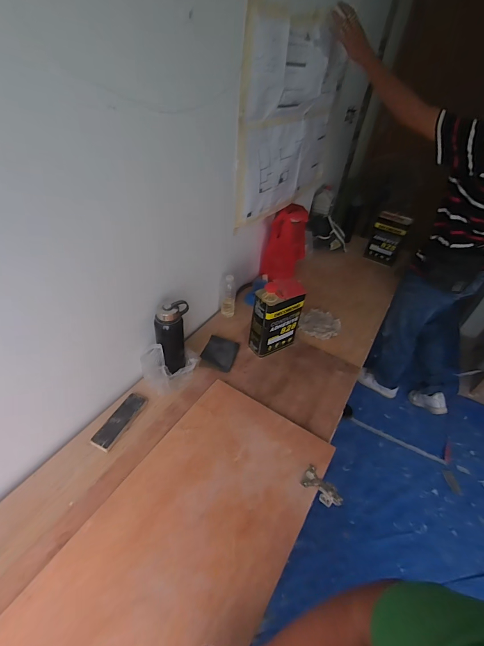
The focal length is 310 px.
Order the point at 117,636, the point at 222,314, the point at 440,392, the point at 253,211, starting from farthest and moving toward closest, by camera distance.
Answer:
the point at 440,392 > the point at 222,314 > the point at 253,211 > the point at 117,636

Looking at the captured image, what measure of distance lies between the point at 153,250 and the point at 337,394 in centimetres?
72.5

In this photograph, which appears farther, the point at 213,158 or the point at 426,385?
the point at 426,385

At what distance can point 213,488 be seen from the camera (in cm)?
75.6

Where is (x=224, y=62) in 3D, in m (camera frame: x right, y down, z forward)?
(-0.044, -0.646, 0.776)

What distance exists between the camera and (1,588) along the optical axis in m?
0.605

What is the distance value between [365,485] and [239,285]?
3.567ft

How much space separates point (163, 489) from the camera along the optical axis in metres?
0.760

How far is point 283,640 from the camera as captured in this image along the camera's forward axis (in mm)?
381

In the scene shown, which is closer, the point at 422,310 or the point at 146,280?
the point at 146,280

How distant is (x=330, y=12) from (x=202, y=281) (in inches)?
38.15

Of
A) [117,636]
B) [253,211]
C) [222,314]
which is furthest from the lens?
[222,314]

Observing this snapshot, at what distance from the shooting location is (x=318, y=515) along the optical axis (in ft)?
4.401

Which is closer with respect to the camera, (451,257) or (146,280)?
(146,280)

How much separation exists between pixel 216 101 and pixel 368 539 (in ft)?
5.393

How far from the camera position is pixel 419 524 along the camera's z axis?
1297 mm

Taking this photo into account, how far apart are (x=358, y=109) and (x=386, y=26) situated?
1.402 feet

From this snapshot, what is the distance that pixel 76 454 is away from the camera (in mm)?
814

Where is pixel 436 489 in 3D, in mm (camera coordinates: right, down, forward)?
(879, 752, 1415)

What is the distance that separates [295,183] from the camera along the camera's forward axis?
1320 mm

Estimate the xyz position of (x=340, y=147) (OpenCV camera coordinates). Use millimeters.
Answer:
(619, -1102, 1970)

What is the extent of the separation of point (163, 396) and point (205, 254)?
482 mm

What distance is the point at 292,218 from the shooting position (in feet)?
4.117
